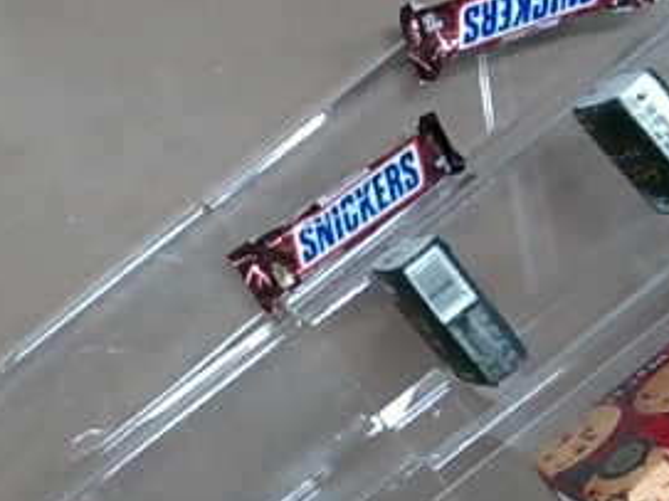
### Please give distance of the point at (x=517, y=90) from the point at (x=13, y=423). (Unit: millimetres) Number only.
361

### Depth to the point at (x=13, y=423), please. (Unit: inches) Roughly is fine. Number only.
22

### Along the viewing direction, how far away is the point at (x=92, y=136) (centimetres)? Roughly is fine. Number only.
58

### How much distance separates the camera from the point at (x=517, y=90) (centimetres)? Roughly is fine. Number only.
62

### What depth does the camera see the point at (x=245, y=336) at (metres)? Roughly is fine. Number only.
0.59

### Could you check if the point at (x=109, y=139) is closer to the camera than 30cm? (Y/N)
N.

